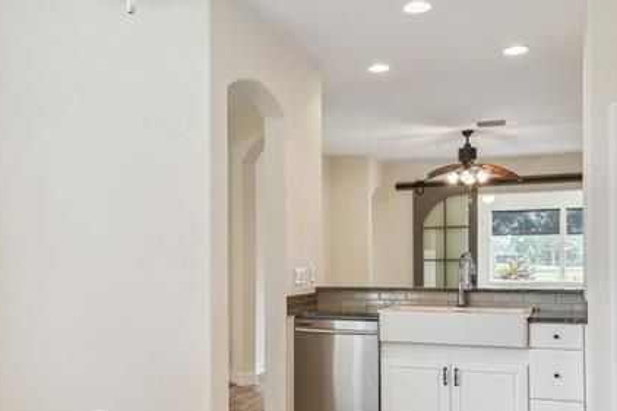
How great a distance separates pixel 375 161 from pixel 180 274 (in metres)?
6.29

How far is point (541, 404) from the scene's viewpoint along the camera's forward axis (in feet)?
13.1

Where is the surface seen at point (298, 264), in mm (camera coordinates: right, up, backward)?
(-76, -408, -4645)

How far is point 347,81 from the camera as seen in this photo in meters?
5.60

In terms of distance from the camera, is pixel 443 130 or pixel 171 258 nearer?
pixel 171 258

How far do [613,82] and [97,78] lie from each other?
8.69 feet

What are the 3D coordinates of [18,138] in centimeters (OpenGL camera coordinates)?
(-132, 30, -305)

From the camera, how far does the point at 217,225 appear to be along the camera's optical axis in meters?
3.45

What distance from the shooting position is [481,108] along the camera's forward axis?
21.9 ft

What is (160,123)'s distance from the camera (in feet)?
11.1

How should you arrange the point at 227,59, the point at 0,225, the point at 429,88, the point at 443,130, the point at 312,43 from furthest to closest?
the point at 443,130, the point at 429,88, the point at 312,43, the point at 227,59, the point at 0,225

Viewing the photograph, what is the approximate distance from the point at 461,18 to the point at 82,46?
2224mm

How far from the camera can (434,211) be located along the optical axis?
954cm

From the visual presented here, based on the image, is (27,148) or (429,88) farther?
(429,88)

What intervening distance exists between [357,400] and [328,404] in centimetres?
20

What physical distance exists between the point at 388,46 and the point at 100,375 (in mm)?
2865

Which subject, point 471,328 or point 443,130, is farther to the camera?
point 443,130

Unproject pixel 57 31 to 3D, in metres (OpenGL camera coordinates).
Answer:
(-1.17, 0.80, -3.19)

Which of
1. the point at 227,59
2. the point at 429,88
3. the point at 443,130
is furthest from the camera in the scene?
the point at 443,130

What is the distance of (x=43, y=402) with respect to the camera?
3029mm

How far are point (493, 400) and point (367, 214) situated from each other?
5.14m

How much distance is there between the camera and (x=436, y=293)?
491 centimetres

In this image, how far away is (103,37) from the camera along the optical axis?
3.29 metres
